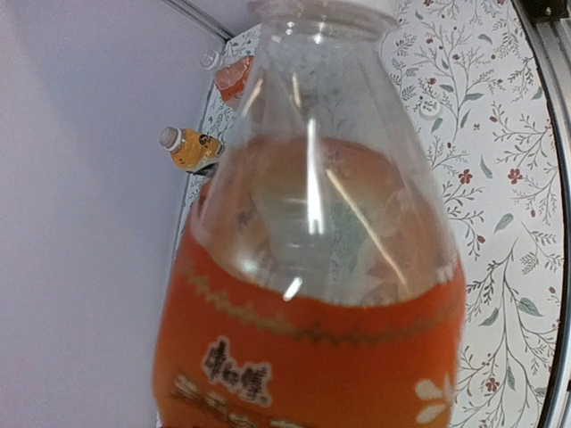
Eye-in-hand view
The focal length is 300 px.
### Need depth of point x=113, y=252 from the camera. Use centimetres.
57.4 centimeters

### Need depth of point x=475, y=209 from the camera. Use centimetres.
30.6 centimeters

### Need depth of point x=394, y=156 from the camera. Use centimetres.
35.8 centimeters

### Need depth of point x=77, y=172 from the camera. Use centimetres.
51.5 centimeters

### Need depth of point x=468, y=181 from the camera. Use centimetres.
31.8 centimeters

